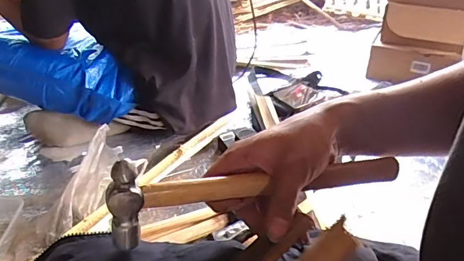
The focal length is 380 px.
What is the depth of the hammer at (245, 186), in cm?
33.4
